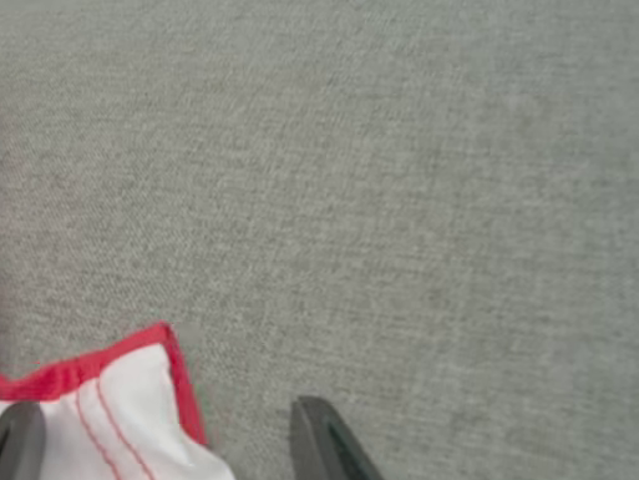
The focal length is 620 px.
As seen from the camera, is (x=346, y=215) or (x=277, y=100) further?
(x=277, y=100)

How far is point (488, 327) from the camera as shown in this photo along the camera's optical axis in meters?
0.11

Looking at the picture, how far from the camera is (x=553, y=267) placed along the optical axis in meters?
0.12

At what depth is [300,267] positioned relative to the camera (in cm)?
12.2

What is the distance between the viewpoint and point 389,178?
0.14 meters

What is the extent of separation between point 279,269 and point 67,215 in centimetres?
5.3

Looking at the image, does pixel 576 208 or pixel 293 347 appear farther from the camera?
pixel 576 208

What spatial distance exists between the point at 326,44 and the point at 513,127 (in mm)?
58

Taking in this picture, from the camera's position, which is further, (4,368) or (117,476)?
(4,368)

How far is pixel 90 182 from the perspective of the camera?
0.473 feet

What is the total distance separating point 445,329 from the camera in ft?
0.36

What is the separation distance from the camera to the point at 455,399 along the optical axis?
10.1 centimetres

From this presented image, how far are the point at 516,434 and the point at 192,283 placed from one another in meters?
0.06

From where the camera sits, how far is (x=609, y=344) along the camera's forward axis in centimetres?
10.8

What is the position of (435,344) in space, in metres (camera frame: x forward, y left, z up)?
(0.108, -0.019, -0.017)

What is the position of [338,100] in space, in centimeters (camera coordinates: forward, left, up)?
(16.1, -0.3, 3.3)

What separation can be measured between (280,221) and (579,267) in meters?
0.05

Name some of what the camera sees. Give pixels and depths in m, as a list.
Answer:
- white-striped leg hem (135, 465): 0.087 m
